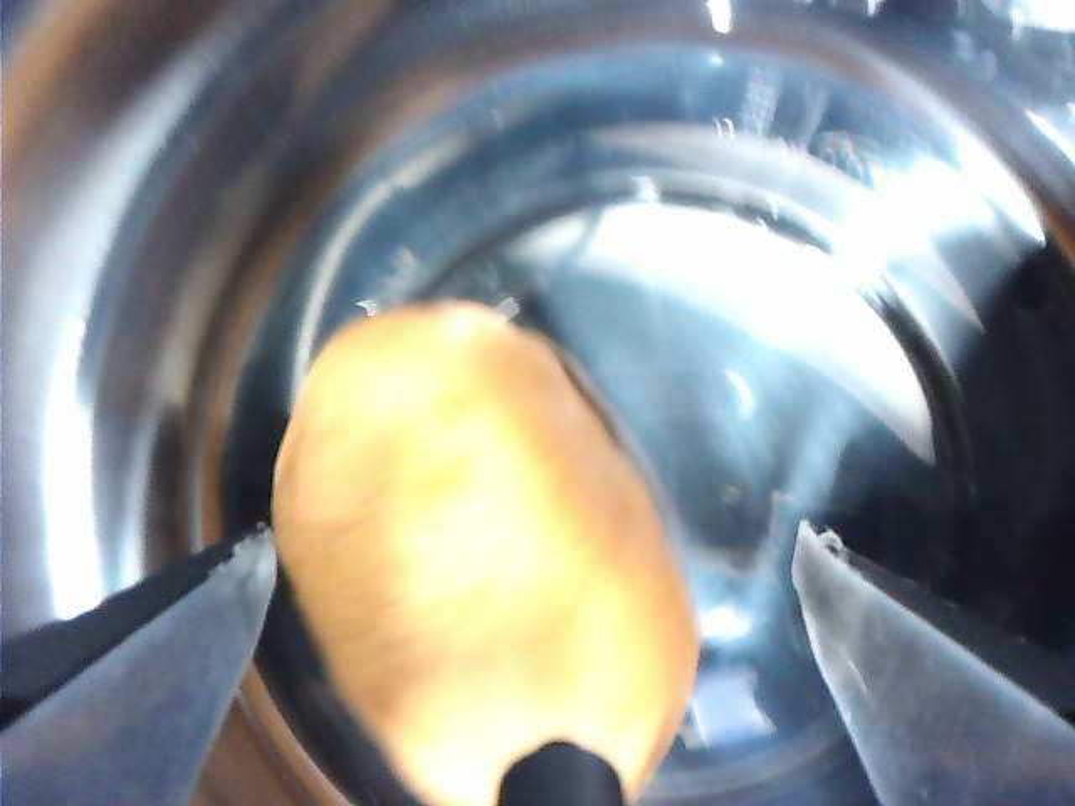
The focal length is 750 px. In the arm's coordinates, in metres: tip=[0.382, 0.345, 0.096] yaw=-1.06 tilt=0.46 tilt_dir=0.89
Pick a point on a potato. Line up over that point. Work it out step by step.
Potato: at (479, 556)
Where the gripper would land: (550, 546)
Error right in the picture: about -0.003 m
Error up in the picture: about 0.003 m
Picture right, in the arm's axes = (cos(yaw), sin(yaw)) = (cos(-1.06), sin(-1.06)) = (0.489, -0.872)
Picture up, in the arm's axes = (-sin(yaw), cos(yaw)) = (0.872, 0.489)
Move = error right * picture right + error up * picture up = -0.003 * (0.489, -0.872) + 0.003 * (0.872, 0.489) = (0.001, 0.004) m
Target = tip + move = (0.382, 0.345) + (0.001, 0.004) = (0.383, 0.349) m
Distance to move = sqrt(0.001^2 + 0.004^2) = 0.004 m
Lined up before moving (within 0.02 m)? 0.004 < 0.02, so yes
